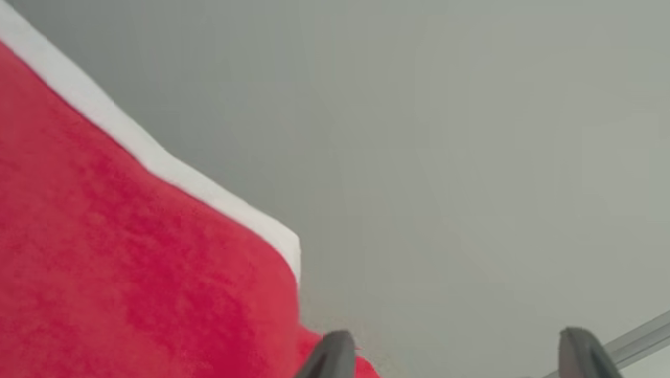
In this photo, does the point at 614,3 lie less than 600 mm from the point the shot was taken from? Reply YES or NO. YES
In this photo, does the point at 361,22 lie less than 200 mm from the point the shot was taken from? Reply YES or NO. NO
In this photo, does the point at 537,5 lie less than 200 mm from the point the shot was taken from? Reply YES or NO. NO
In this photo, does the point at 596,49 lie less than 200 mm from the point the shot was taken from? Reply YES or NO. NO
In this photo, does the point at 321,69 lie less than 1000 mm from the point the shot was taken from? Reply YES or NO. YES
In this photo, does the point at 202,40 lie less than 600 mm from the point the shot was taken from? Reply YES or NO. YES
